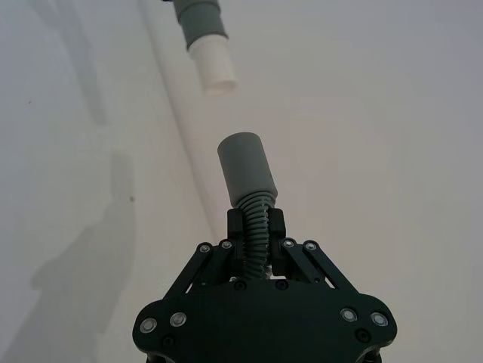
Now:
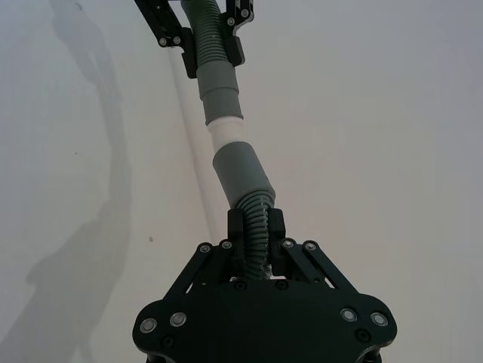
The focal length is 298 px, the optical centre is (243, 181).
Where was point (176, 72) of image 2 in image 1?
[144, 21]
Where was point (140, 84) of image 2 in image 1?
[102, 30]
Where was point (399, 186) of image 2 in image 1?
[390, 133]
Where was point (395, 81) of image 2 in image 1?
[382, 20]
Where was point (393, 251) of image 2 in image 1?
[386, 200]
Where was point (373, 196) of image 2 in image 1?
[364, 145]
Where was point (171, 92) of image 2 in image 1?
[140, 42]
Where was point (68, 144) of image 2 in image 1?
[16, 91]
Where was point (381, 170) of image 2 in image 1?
[371, 117]
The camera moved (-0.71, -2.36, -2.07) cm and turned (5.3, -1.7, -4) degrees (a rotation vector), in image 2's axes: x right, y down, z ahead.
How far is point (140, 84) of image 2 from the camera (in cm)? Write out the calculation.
In image 1: (102, 30)
Lens distortion: small
Without the rotation = (102, 30) rotated by (-5.3, 1.7, 4) degrees = (128, 56)
Parallax in y = 56 − 84 = -28 px
Pixels from centre = 56 − 181 = -125 px
Depth = (focal length × move down − pixels from centre × move ahead) ÷ parallax = (298 × (-2.36) − (-125) × (-2.07)) ÷ (-28) = (-703.28 − 258.75) ÷ (-28) = -962.03 ÷ (-28) = 34.4 cm
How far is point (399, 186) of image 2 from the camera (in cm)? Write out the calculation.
In image 1: (390, 133)
Lens distortion: small
Without the rotation = (390, 133) rotated by (-5.3, 1.7, 4) degrees = (402, 171)
Parallax in y = 171 − 186 = -15 px
Pixels from centre = 171 − 181 = -10 px
Depth = (focal length × move down − pixels from centre × move ahead) ÷ parallax = (298 × (-2.36) − (-10) × (-2.07)) ÷ (-15) = (-703.28 − 20.7) ÷ (-15) = -723.98 ÷ (-15) = 48.3 cm
